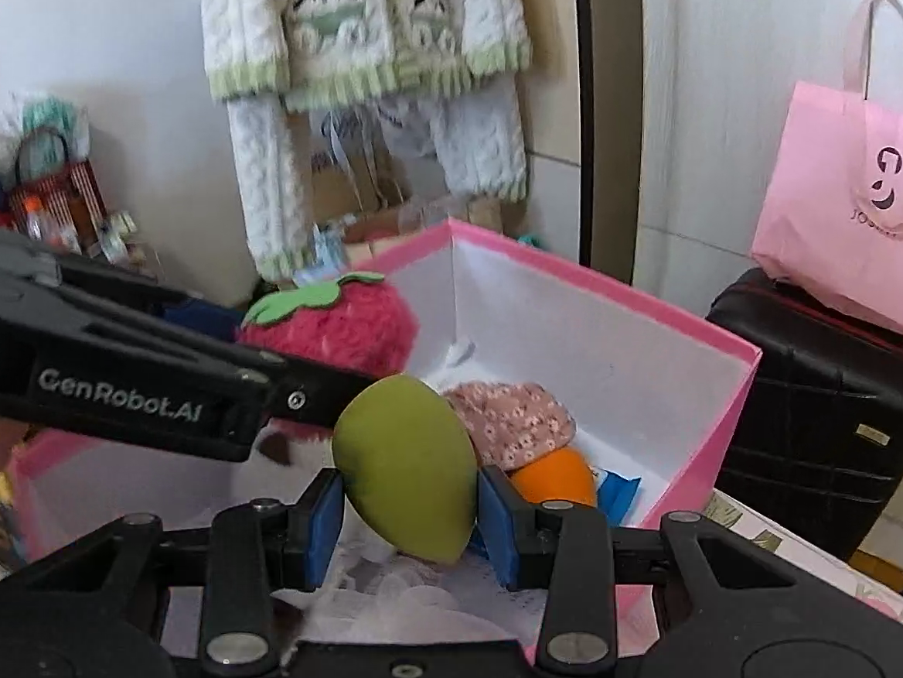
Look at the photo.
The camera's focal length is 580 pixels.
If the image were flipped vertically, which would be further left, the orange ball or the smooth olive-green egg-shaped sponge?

the smooth olive-green egg-shaped sponge

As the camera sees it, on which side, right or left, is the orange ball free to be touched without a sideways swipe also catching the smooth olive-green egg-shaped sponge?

right

